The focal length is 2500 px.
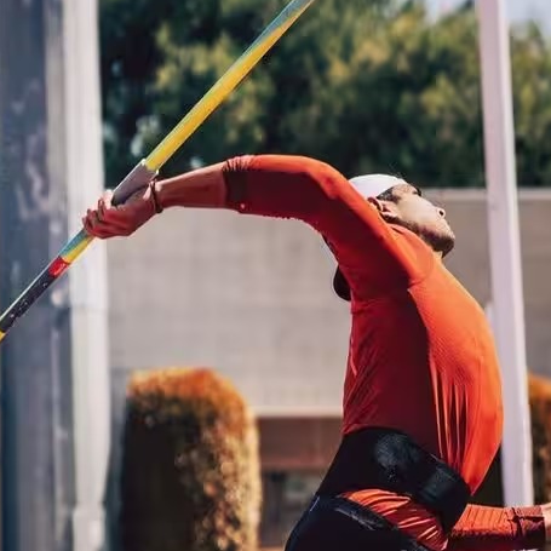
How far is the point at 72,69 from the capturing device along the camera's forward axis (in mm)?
28080

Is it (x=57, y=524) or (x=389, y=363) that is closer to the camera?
(x=389, y=363)

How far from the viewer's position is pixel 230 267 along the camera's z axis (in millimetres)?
32624

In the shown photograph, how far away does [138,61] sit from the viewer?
171 ft

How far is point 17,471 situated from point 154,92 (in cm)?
2301

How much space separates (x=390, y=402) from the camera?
6.11 metres

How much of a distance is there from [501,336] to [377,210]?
8.83 m

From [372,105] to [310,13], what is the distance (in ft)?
10.3

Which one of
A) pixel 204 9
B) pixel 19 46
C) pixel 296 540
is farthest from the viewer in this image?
pixel 204 9

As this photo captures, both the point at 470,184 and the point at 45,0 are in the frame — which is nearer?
the point at 45,0

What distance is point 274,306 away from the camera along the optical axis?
3275cm

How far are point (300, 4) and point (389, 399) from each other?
1.08 metres

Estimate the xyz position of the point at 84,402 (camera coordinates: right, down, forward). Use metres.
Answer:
(-2.17, 1.44, 28.24)

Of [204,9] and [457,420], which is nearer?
[457,420]

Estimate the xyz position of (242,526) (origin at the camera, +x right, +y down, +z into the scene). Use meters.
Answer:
(-0.40, 3.08, 30.63)

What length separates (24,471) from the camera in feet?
93.4

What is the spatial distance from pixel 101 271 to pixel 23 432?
2.03m

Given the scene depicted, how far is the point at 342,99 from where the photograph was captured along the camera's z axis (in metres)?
51.1

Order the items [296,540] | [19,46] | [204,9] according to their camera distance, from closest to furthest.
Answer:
[296,540]
[19,46]
[204,9]

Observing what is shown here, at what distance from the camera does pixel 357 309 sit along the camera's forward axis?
242 inches

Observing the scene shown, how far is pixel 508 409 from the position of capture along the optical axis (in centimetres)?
1469

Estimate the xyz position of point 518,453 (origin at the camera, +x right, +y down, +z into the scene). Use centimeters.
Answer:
(143, 105, 1472)

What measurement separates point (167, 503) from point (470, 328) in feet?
80.3
